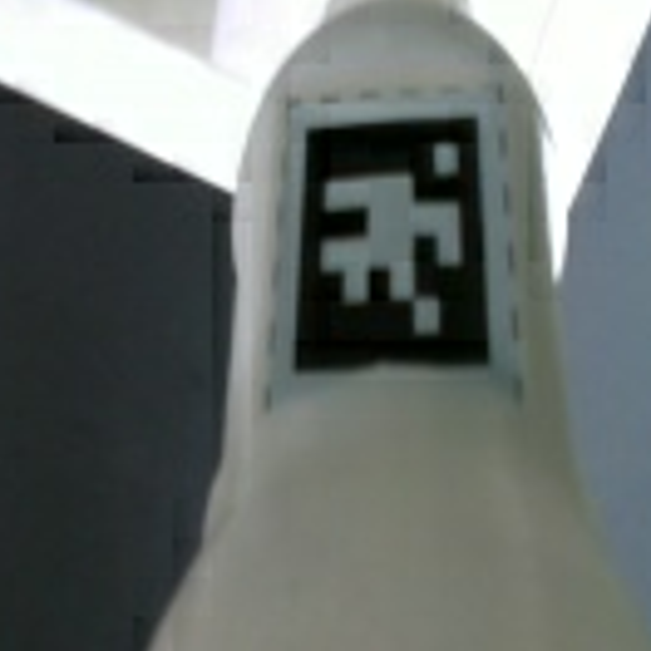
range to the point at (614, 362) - 26.2 centimeters
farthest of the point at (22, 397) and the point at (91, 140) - the point at (22, 397)
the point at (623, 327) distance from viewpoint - 25.5 centimeters
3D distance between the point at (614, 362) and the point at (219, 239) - 13.4 centimeters
